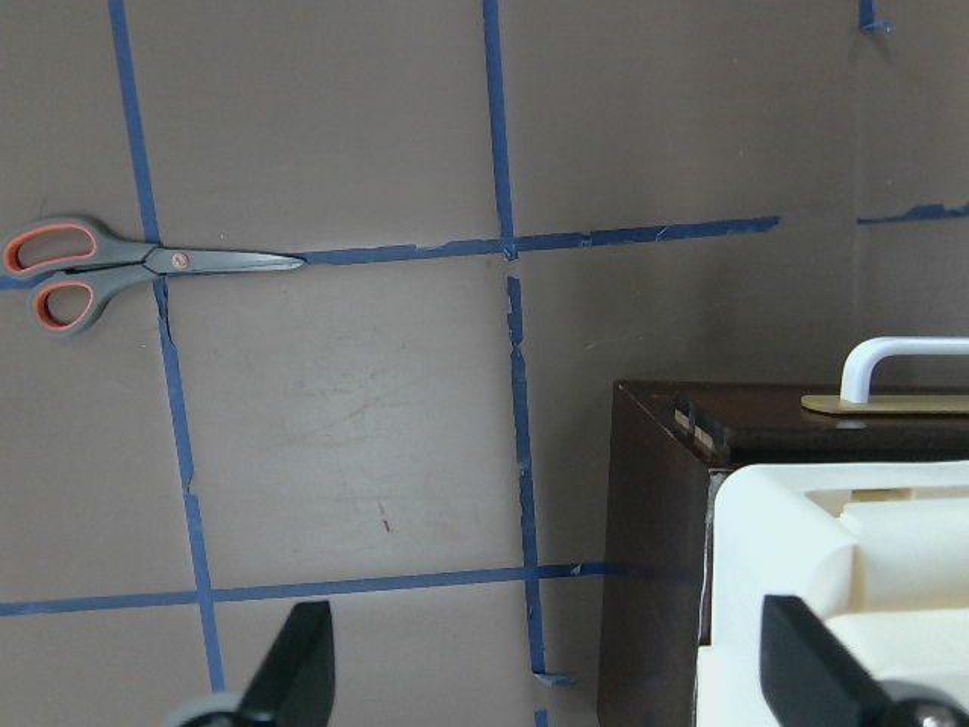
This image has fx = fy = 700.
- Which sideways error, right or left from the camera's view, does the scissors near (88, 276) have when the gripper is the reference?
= left
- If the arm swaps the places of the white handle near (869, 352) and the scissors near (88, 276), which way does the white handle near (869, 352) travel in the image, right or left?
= left
